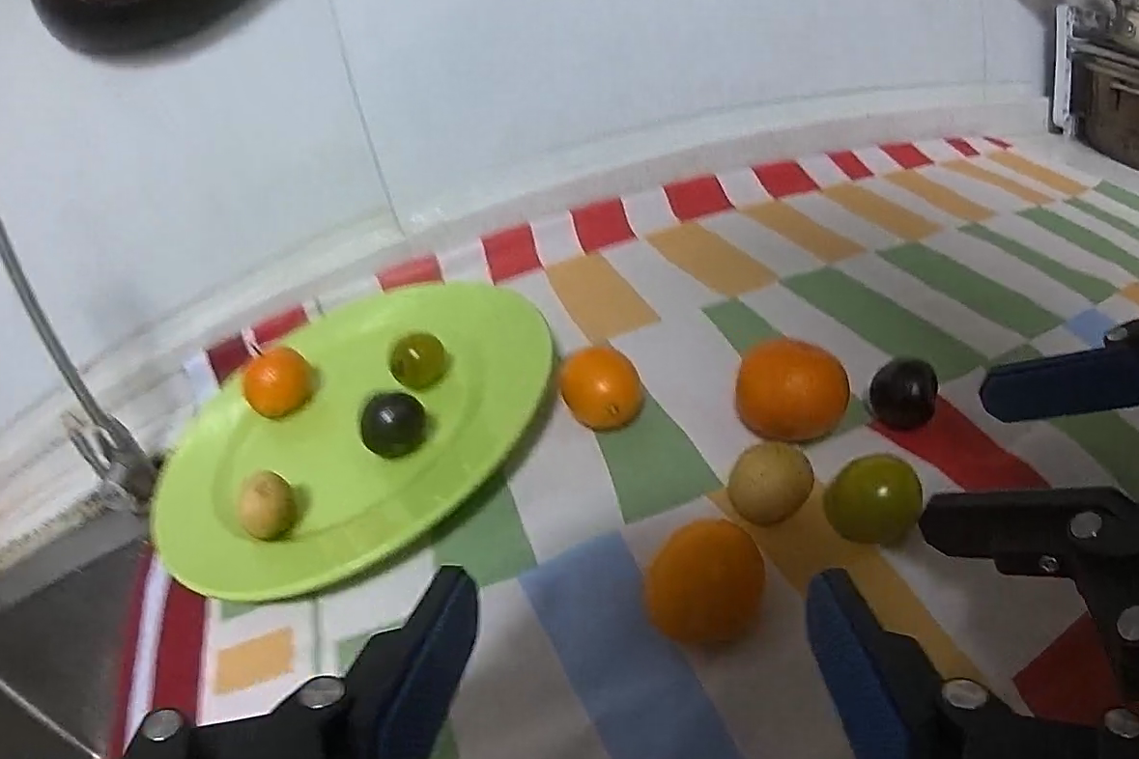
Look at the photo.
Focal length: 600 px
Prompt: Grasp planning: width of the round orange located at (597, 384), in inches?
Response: about 1.2 inches

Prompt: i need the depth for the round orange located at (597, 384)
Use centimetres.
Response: about 22.4 centimetres

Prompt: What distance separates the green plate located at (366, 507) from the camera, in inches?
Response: about 8.6 inches

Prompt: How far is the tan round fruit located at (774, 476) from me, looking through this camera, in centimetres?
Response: about 17.9 centimetres

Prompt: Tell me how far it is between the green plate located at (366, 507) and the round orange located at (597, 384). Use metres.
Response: about 0.105 metres

